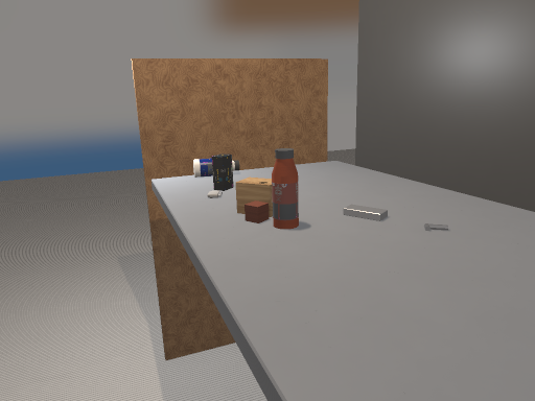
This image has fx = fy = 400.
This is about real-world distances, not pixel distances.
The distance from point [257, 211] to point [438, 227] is 29 cm.
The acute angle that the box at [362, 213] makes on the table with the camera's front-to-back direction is 51°.
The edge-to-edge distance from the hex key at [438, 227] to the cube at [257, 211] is 26 cm.
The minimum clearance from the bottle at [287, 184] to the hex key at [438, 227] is 20 cm.
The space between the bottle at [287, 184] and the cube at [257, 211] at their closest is 2 cm.
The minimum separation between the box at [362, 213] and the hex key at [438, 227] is 7 cm.
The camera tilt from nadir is 75°.
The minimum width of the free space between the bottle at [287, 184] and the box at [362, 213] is 9 cm.
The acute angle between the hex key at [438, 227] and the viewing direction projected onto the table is 73°.
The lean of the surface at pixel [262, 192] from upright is 0°.
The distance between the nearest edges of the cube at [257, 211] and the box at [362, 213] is 13 cm.
